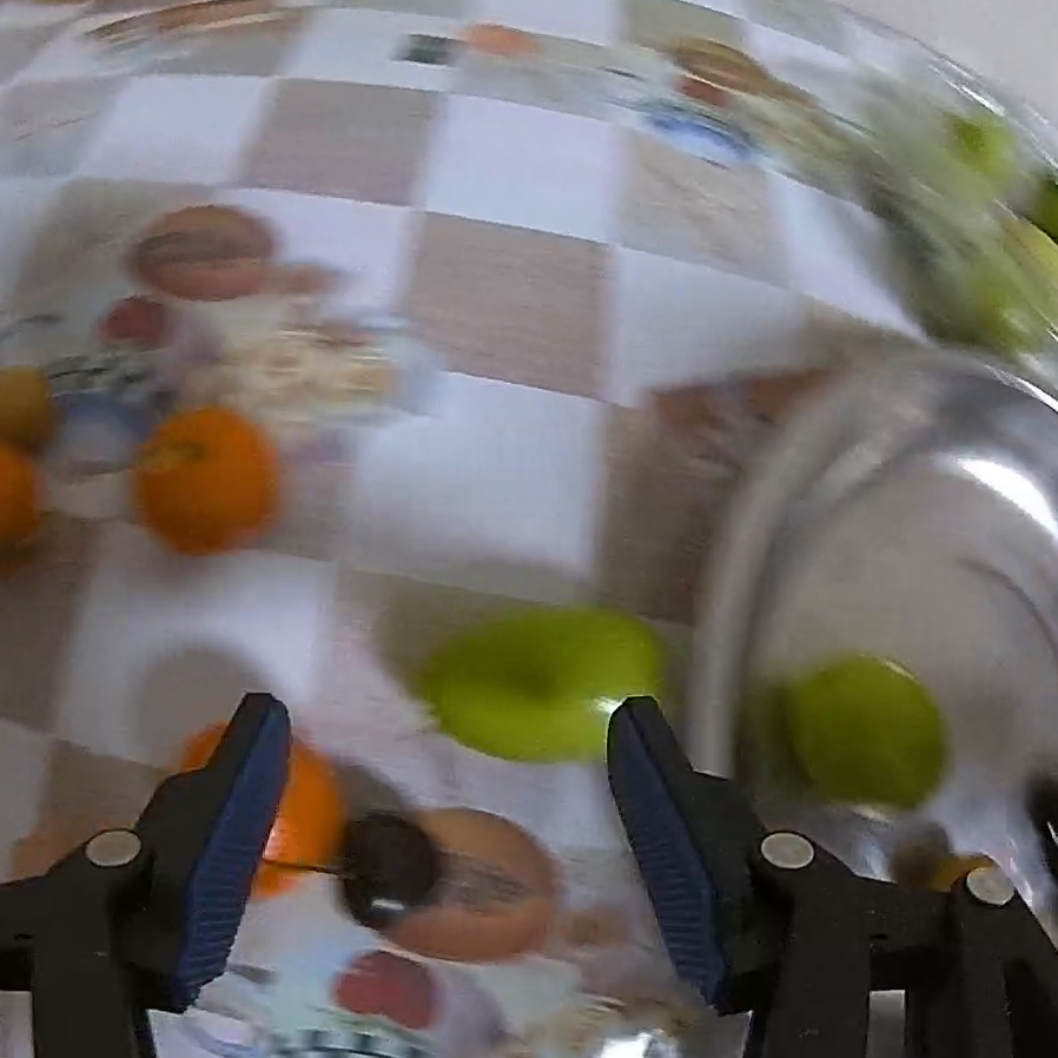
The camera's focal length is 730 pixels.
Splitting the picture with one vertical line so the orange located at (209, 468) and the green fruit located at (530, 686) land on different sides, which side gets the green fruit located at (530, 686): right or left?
right
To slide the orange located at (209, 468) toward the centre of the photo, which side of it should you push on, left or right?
left
